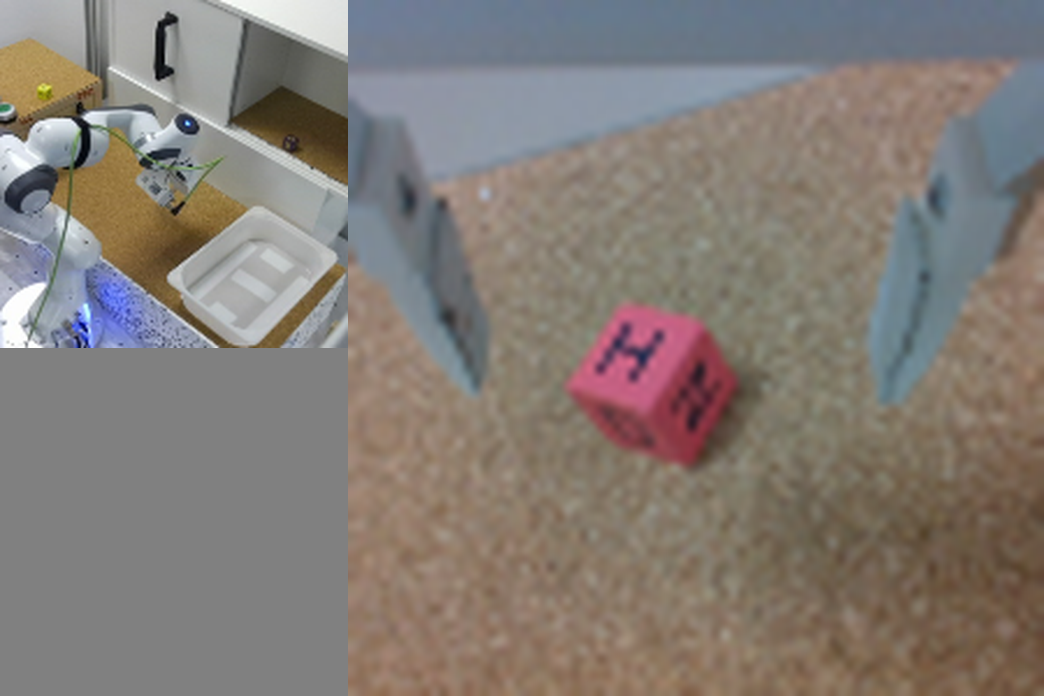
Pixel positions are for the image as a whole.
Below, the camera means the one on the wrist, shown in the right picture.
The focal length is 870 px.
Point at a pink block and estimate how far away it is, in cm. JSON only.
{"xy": [649, 377], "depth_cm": 26.0}
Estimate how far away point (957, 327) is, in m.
0.275
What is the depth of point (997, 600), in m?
0.221
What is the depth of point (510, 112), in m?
0.431
